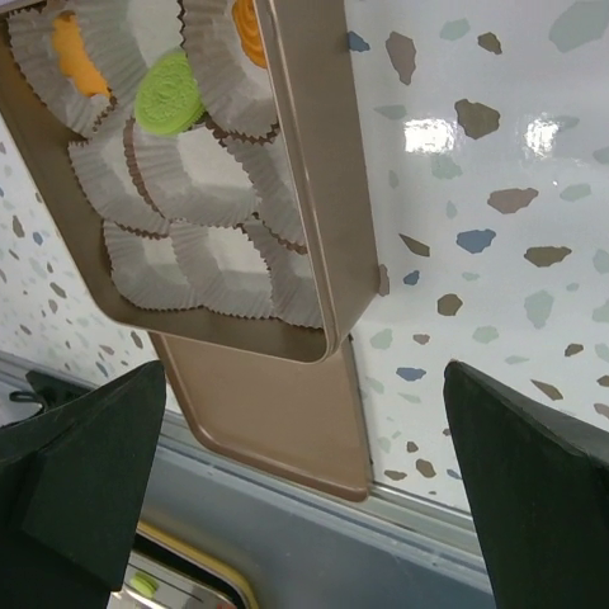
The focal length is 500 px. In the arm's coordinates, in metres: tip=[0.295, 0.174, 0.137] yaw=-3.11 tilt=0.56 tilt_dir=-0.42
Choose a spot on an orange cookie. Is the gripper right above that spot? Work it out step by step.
Orange cookie: pixel (76, 66)
Spot straight below the gripper: (438, 210)
Error right in the image ≈ -0.209 m
Error up in the image ≈ 0.050 m
Image right, in the arm's axes = (cos(yaw), sin(yaw)) = (cos(-3.11), sin(-3.11)) = (-1.000, -0.032)
Image up, in the arm's axes = (-sin(yaw), cos(yaw)) = (0.032, -1.000)
Move = error right × image right + error up × image up = -0.209 × (-1.000, -0.032) + 0.050 × (0.032, -1.000) = (0.211, -0.043) m
Target = tip + move = (0.295, 0.174) + (0.211, -0.043) = (0.506, 0.131) m
Length of the move = √(0.211² + (-0.043)²) = 0.215 m
Lined up (within 0.02 m)? 0.215 ≥ 0.02, so no
